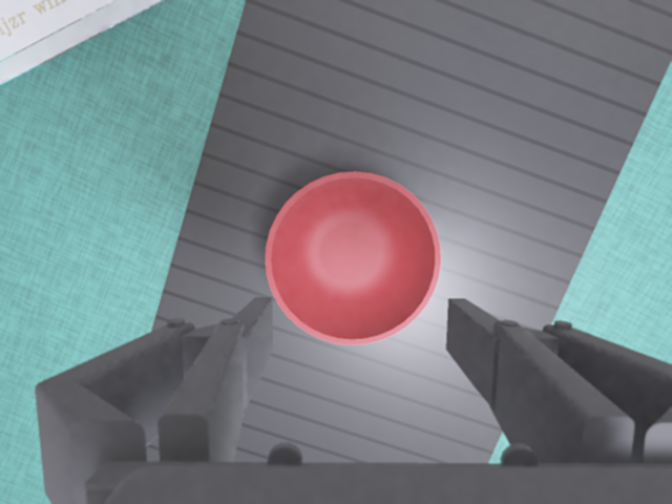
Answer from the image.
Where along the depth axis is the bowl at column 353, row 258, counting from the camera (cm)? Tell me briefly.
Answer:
Looks like 23.6 cm.
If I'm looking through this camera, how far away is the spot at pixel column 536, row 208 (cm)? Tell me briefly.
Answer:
Depth: 23.6 cm.
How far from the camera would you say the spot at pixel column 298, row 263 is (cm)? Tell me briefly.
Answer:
It's 23.1 cm away.
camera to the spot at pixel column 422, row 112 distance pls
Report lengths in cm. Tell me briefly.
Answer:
Roughly 22.7 cm.
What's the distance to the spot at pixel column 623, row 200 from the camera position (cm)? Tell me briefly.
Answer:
Maybe 23.6 cm.
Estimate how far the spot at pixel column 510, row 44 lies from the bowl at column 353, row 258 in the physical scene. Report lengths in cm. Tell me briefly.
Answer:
About 15.2 cm.
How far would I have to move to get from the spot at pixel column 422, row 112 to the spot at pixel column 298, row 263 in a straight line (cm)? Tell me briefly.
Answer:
Approximately 11.4 cm.
